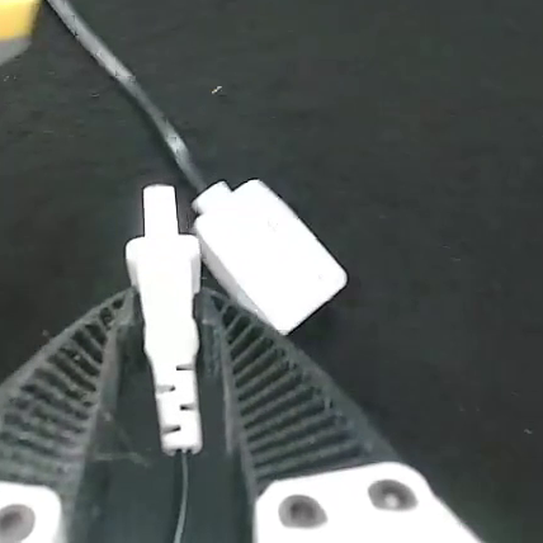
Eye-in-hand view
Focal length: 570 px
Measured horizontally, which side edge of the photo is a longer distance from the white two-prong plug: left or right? right
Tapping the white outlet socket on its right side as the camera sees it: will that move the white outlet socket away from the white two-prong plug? no
